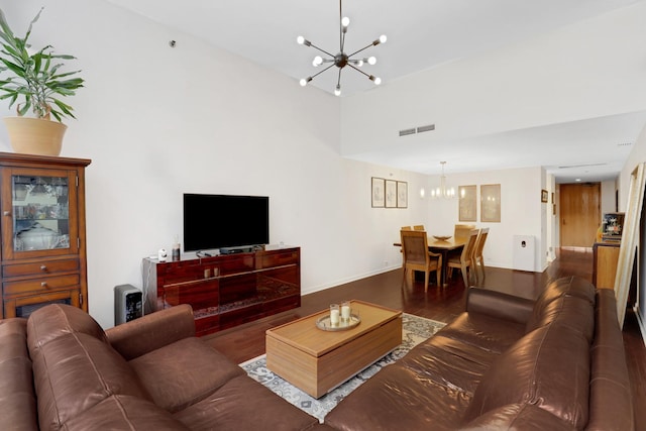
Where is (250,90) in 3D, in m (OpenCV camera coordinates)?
(-0.99, -1.72, 4.27)

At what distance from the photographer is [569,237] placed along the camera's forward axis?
10.6 meters

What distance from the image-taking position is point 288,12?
3.18 m

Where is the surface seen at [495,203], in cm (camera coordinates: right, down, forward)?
(400, -28, 721)

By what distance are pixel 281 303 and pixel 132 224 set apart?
1.94 metres

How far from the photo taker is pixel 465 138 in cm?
427

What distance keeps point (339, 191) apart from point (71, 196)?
13.0 ft

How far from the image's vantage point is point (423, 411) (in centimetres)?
143

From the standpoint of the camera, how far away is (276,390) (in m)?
2.29

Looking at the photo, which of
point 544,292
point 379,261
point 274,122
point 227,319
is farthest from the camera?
point 379,261

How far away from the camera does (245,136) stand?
166 inches

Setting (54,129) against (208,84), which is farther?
(208,84)

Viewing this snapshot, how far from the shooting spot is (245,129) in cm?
421

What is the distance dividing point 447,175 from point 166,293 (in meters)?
7.10

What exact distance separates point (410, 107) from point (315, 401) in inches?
163

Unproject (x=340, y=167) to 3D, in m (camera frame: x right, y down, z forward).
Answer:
(0.32, -0.89, 5.68)

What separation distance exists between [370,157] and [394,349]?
3811 millimetres

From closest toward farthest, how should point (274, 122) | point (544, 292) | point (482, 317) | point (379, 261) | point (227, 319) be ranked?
point (544, 292) → point (482, 317) → point (227, 319) → point (274, 122) → point (379, 261)

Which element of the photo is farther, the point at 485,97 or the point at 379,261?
the point at 379,261

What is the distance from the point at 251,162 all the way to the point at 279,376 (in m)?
2.80

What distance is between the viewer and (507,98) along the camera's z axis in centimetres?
384

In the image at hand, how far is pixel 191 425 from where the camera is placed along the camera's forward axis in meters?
1.36
